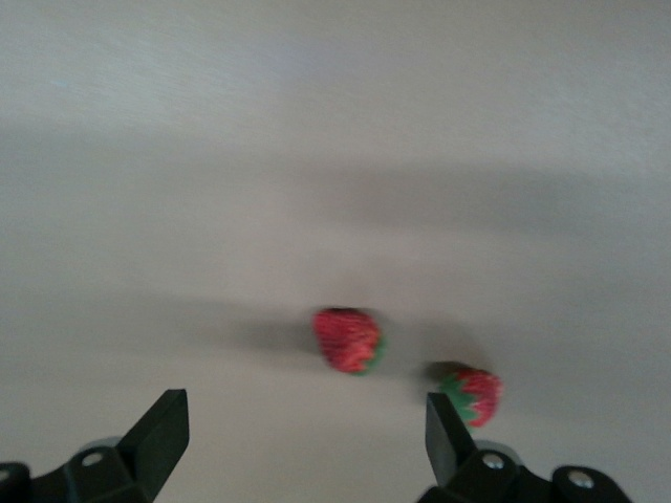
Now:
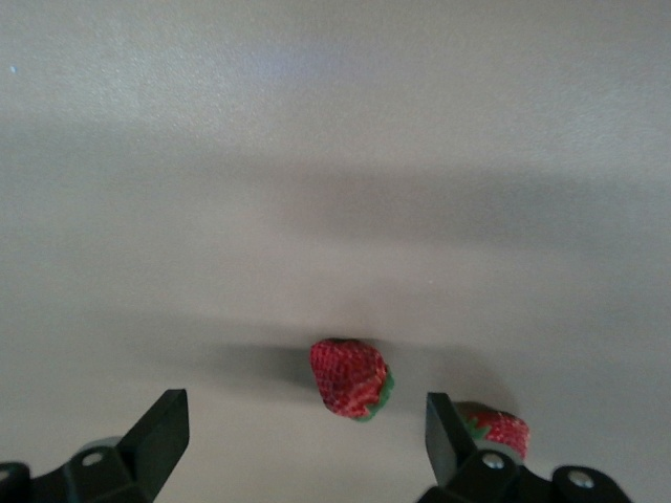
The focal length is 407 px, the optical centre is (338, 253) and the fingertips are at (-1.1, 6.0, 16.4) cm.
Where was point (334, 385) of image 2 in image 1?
[333, 345]
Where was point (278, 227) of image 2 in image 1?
[284, 214]
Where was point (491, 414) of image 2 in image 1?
[468, 371]
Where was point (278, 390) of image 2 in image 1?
[284, 352]
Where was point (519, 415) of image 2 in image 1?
[494, 372]
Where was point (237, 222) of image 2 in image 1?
[248, 211]
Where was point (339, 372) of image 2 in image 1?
[338, 335]
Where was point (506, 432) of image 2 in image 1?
[480, 384]
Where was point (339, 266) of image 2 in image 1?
[337, 246]
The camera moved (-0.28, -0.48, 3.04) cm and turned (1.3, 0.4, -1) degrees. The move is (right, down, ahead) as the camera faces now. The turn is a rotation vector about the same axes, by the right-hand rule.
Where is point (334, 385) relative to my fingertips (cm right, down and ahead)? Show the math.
In image 1: (333, 345)
Lens distortion: small
Without the rotation = (333, 345) rotated by (-1.3, -0.4, 1) degrees = (328, 355)
Shift in y = 355 - 385 = -30 px
Pixels from centre = 355 - 253 = 102 px
Depth = (focal length · move down - pixels from centre · move ahead) / shift = (407 · (-0.48) - 102 · 3.04) / (-30) = (-195.36 - 310.08) / (-30) = -505.44 / (-30) = 16.8 cm
Right of the camera = (x - centre x) · depth / focal length = (334 - 338) · 16.8 / 407 = -0.2 cm
Down from the camera = (y - centre y) · depth / focal length = (385 - 253) · 16.8 / 407 = 5.4 cm
Offset = (right, down, depth) - fingertips = (-0.2, 5.4, 16.8) - (-1.1, 6.0, 16.4) = (0.9, -0.6, 0.4) cm
Between the fingers? yes
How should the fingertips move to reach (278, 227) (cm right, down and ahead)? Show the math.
In image 1: (284, 214)
Lens distortion: small
Without the rotation = (284, 214) rotated by (-1.3, -0.4, 1) degrees = (282, 222)
Shift in y = 222 - 227 = -5 px, too small to triangulate
Depth by eye ≈ 17.3 cm
Right of the camera = (x - centre x) · depth / focal length = (278 - 338) · 17.3 / 407 = -2.6 cm
Down from the camera = (y - centre y) · depth / focal length = (227 - 253) · 17.3 / 407 = -1.1 cm
Offset = (right, down, depth) - fingertips = (-2.6, -1.1, 17.3) - (-1.1, 6.0, 16.4) = (-1.5, -7.1, 0.9) cm
Between the fingers? no
